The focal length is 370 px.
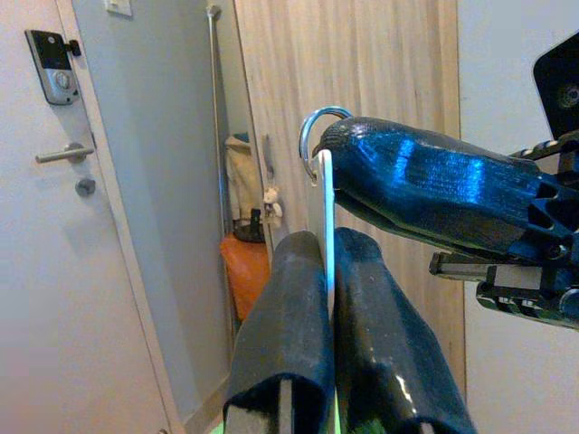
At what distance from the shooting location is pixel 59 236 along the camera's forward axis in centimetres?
80.9

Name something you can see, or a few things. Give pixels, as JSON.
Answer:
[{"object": "small metal ring", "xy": [318, 135]}]

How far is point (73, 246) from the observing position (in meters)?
0.834

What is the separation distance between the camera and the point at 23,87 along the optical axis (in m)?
0.753

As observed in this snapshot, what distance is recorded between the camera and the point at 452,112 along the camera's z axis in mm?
649

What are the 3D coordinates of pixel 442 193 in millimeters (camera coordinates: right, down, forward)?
(40, -6, 96)

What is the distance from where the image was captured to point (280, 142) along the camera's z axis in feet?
3.036

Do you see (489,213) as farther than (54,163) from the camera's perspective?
No

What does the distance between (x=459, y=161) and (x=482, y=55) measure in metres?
0.592

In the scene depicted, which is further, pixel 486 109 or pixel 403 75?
pixel 403 75

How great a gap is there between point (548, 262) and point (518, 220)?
20 millimetres

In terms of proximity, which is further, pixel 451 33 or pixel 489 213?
pixel 451 33

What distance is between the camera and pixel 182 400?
110.3 cm

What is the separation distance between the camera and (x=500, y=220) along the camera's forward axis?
10.0 cm

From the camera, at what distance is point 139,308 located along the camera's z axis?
0.970 metres

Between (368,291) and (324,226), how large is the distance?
21 millimetres

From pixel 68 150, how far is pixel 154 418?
740mm

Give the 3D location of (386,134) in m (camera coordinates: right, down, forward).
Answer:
(0.024, -0.022, 0.095)
